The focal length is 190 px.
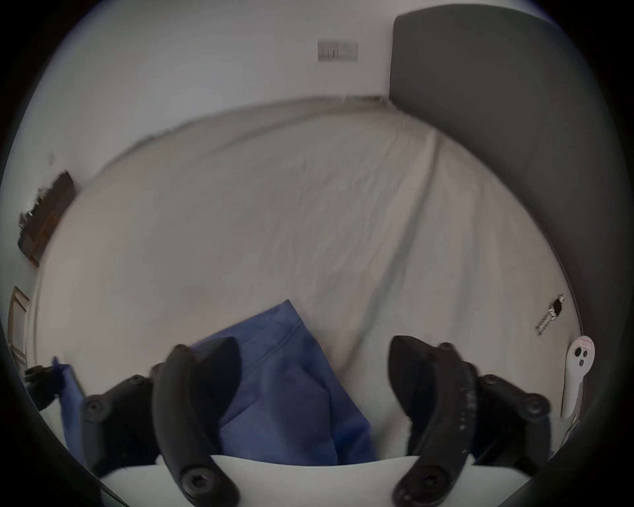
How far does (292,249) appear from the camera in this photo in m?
0.164

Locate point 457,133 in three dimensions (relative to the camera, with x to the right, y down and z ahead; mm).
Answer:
(406, -349, 368)

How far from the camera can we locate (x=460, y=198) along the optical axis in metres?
0.206

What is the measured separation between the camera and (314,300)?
138mm

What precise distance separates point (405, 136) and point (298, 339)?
42.0 centimetres

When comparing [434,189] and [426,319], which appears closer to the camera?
[426,319]

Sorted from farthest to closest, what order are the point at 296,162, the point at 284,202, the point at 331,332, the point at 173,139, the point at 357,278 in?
the point at 173,139 → the point at 296,162 → the point at 284,202 → the point at 357,278 → the point at 331,332

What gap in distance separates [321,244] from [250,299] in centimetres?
7.7

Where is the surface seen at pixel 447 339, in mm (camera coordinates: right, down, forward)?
(102, 67, 114)

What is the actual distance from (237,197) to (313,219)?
0.103 m

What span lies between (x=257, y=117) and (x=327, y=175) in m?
0.385

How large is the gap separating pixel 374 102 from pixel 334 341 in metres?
0.755

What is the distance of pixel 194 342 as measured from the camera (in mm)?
117

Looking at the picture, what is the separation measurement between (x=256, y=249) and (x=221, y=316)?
67 millimetres

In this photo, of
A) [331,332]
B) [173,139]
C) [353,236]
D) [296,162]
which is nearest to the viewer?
[331,332]

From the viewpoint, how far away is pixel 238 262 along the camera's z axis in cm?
15.8

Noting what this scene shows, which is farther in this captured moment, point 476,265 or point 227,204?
point 227,204

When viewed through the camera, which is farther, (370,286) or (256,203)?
(256,203)

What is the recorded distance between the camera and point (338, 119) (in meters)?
0.371

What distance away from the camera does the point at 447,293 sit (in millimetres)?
135

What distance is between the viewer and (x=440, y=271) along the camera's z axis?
14.8 centimetres

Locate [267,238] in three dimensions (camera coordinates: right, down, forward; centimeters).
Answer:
(-4.7, -1.4, 17.2)

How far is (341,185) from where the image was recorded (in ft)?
0.702
